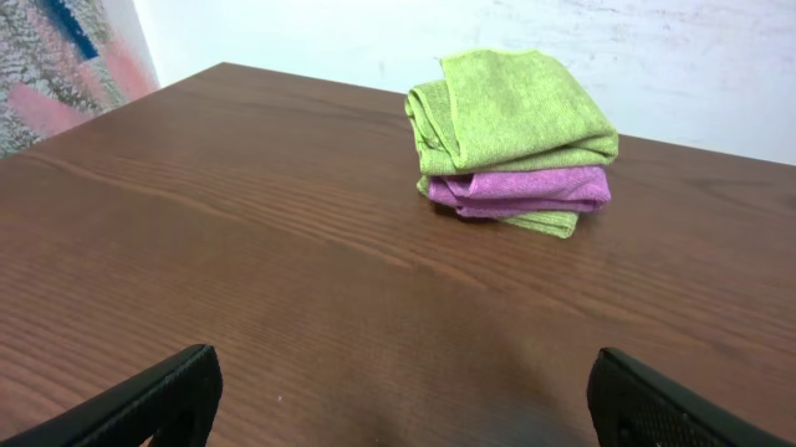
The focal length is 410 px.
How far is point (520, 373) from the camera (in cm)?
26.3
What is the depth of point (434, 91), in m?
0.342
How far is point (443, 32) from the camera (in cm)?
58.3
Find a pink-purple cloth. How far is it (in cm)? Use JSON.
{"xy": [488, 194], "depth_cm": 32.3}
